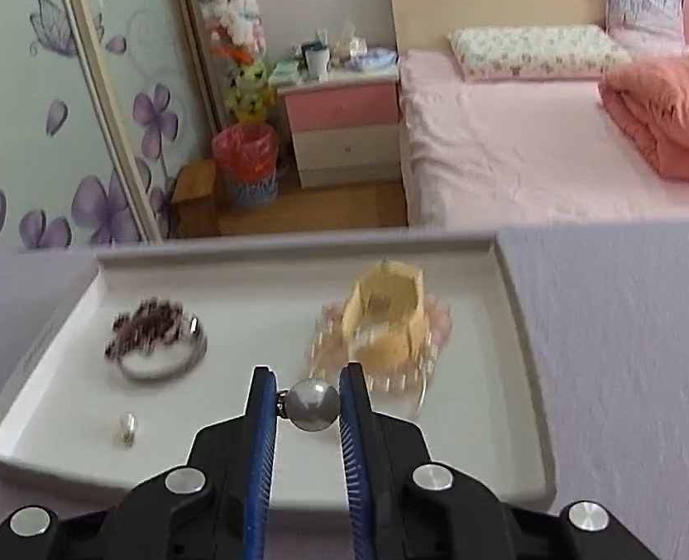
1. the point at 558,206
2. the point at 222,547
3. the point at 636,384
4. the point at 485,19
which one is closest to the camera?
the point at 222,547

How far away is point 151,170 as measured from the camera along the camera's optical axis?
1.676 meters

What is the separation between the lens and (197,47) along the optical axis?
2060mm

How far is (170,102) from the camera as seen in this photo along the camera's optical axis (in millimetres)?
1830

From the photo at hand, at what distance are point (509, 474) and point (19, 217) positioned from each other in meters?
1.203

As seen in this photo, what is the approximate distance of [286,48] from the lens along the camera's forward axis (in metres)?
2.064

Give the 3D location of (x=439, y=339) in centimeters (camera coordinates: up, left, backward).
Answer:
(-3.7, -6.0, -31.5)

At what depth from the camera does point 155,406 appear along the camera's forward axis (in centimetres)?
30.5

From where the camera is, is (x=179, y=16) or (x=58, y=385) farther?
(x=179, y=16)

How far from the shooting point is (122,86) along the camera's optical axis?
146.0cm

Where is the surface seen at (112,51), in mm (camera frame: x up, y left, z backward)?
(729, 735, -1397)

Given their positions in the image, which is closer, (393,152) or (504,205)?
(504,205)

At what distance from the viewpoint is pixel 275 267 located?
15.21 inches

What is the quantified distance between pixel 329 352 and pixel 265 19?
207.6 cm

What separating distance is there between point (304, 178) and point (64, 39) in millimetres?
1129

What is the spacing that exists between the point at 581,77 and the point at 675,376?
1622 millimetres

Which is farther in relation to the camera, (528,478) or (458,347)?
(458,347)

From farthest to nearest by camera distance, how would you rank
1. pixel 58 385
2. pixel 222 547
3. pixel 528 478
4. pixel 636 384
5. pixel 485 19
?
pixel 485 19 > pixel 58 385 > pixel 636 384 > pixel 528 478 > pixel 222 547

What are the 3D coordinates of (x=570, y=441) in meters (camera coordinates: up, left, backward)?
(-0.089, -0.125, -0.252)

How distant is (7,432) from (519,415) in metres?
0.318

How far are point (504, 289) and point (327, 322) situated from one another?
12.0 cm

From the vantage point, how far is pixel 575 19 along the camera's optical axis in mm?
1811

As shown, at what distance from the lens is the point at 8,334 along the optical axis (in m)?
0.381
